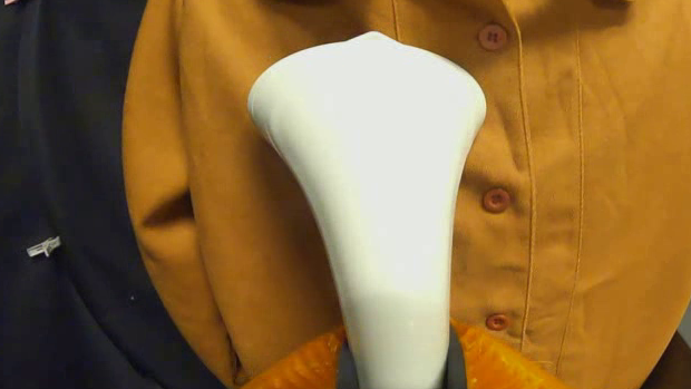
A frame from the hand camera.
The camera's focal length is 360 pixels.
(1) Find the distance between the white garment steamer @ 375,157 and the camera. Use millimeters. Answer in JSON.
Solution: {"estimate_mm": 116}
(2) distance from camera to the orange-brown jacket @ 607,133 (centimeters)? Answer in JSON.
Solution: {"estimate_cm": 16.5}
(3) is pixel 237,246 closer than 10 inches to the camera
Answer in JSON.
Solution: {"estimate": true}
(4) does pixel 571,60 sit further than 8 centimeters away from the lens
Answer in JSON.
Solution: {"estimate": true}
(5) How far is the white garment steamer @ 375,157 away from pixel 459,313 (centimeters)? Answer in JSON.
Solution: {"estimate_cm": 15.8}
